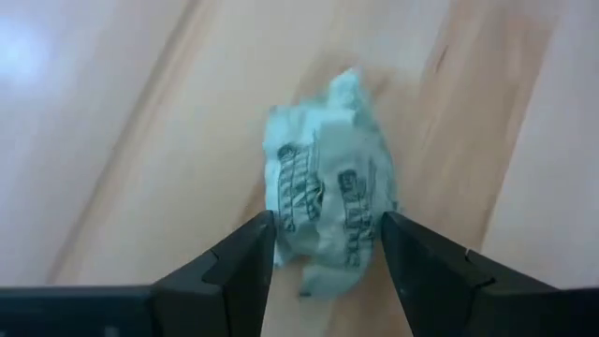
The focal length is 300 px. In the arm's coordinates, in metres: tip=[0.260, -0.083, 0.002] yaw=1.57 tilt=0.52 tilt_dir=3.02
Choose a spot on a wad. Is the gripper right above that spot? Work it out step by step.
Wad: at (280, 229)
Where the gripper would land: (330, 224)
Error right in the image: about -0.017 m
Error up in the image: about -0.002 m
Image right, in the arm's axes = (cos(yaw), sin(yaw)) = (cos(1.57), sin(1.57)) = (0.001, 1.000)
Image up, in the arm's axes = (-sin(yaw), cos(yaw)) = (-1.000, 0.001)
Move = error right * image right + error up * image up = -0.017 * (0.001, 1.000) + (-0.002) * (-1.000, 0.001) = (0.002, -0.017) m
Goal = tip + move = (0.260, -0.083) + (0.002, -0.017) = (0.262, -0.100) m
Distance to move = sqrt(0.002^2 + (-0.017)^2) = 0.017 m
Lined up (within 0.02 m)? 0.017 < 0.02, so yes
